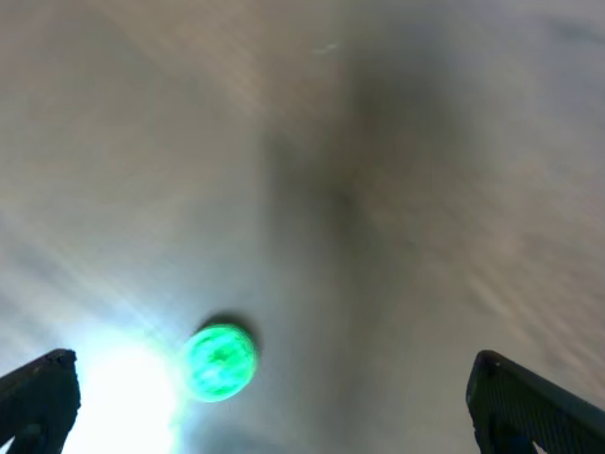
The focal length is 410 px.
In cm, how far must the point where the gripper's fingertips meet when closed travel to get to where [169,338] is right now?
23.8

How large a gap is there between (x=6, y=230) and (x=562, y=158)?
466mm

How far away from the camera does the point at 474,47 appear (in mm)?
373

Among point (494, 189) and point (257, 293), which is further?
point (494, 189)

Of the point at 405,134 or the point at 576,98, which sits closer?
the point at 405,134

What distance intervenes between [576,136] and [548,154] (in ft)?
0.107

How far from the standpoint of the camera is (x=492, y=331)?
355 millimetres

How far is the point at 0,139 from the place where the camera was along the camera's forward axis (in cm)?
29.5

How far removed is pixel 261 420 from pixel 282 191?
7.13 inches

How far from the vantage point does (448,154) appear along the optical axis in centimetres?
36.1

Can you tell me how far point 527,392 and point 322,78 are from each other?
0.311m

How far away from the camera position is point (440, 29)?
36.9cm

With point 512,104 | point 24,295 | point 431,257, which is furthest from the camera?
point 512,104

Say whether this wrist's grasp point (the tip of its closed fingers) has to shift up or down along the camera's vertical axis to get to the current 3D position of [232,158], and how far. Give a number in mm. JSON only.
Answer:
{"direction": "up", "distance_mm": 89}

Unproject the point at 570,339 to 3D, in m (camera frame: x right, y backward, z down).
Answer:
(0.229, -0.367, 0.097)

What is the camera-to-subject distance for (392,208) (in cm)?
34.8

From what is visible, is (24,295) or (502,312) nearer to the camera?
(24,295)

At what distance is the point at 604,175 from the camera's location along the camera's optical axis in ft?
1.264

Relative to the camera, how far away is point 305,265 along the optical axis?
1.086ft

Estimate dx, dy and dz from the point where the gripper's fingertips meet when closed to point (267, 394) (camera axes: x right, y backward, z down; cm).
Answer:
(-1.9, -22.3, 9.7)

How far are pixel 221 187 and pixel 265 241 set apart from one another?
0.056m

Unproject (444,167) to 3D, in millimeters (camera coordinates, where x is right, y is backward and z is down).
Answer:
(120, -359, -51)

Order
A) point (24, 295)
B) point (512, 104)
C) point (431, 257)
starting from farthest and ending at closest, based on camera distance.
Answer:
1. point (512, 104)
2. point (431, 257)
3. point (24, 295)

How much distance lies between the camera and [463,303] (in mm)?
353

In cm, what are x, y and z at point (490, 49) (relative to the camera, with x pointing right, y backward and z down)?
(16.6, -37.6, -15.7)

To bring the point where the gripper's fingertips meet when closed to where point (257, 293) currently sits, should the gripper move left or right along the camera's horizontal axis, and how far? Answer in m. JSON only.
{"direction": "left", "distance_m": 0.027}

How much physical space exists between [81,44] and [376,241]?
11.25 inches
